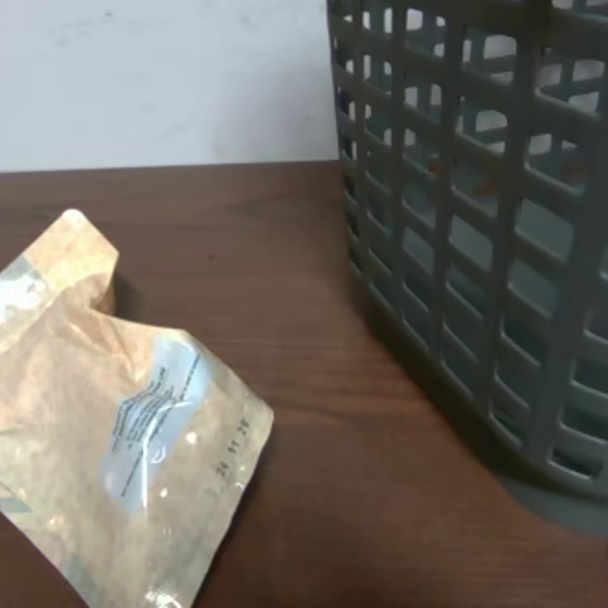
Would the beige pouch mostly fit inside a crop of the image's left half?
yes
Without any mirroring error, which side of the gripper does the beige pouch show up on in the camera image, right or left?
left
